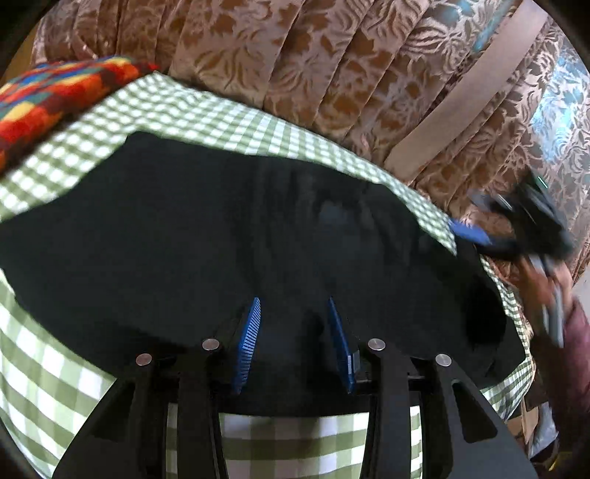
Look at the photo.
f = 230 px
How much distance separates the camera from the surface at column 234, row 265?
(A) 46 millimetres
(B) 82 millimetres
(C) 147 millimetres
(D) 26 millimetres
(C) 147 millimetres
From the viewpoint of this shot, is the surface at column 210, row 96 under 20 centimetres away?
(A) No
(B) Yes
(A) No
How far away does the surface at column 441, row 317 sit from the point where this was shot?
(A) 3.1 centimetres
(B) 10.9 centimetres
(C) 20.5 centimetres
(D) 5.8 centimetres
(C) 20.5 centimetres
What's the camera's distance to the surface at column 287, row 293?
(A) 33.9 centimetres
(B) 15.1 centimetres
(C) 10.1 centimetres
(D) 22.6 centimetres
(B) 15.1 centimetres
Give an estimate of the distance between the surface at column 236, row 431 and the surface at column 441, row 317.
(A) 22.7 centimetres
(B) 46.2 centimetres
(A) 22.7 centimetres
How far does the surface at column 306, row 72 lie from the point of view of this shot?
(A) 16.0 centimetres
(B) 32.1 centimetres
(B) 32.1 centimetres
